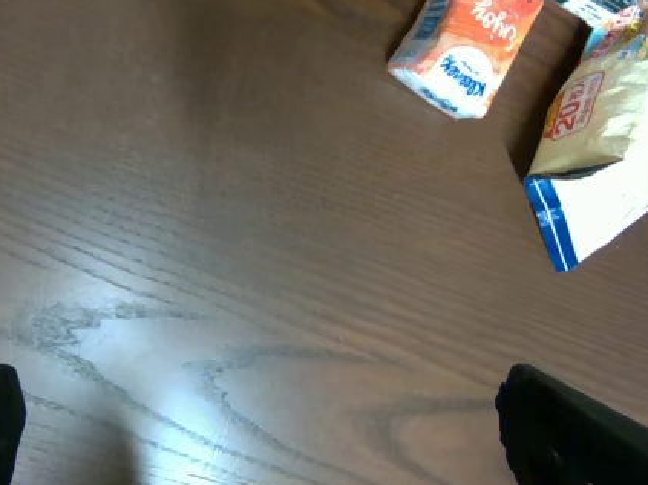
In the wrist-mounted camera's frame, is an up or a down shift needed to point at the orange pack? -> up
Test item: indicate whether the orange pack is located left or right of the gripper. -> right
Ignoring left-right and up-down, how far ahead of the fingers along the gripper's axis is the orange pack? [m] Roughly is fine. -> 0.19 m
